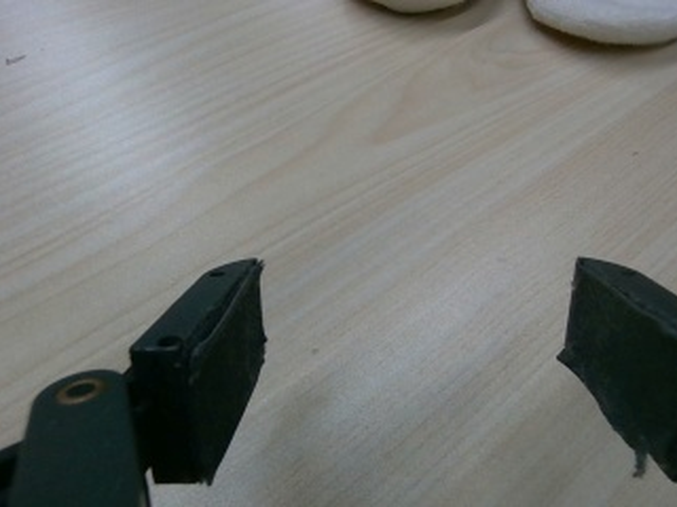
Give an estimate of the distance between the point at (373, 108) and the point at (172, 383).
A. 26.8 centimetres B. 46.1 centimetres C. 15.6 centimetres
C.
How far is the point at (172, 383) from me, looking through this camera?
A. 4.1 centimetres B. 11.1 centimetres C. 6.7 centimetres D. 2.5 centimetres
C.
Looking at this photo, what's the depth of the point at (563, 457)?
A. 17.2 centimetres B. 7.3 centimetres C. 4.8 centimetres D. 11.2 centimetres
D.
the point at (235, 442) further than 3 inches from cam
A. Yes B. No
A.
